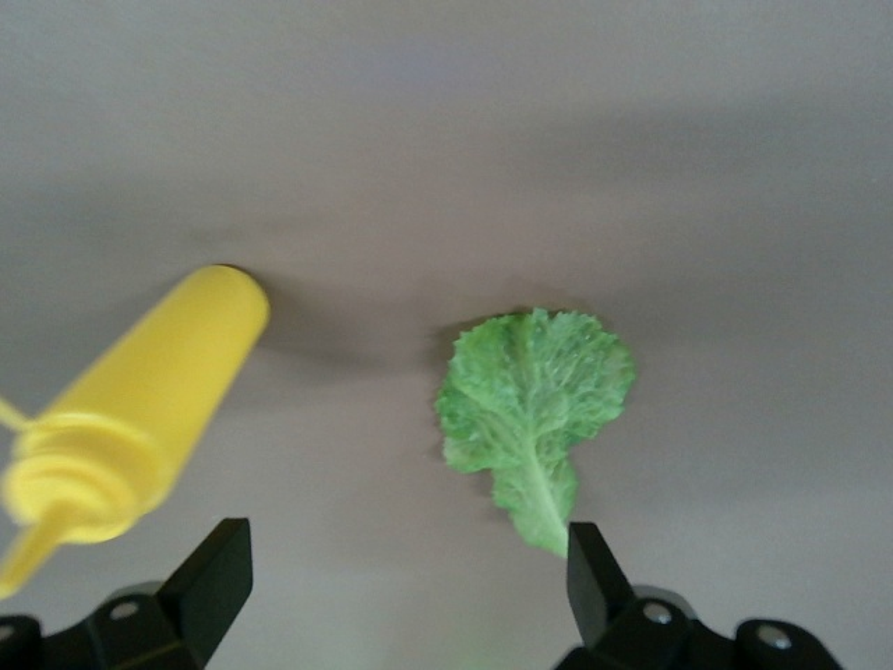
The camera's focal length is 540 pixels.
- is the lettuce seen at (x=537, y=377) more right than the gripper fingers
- yep
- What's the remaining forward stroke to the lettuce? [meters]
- 0.141 m
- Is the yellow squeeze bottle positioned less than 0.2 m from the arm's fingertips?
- yep
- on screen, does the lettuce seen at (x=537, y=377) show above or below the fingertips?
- above
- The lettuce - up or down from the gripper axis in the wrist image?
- up
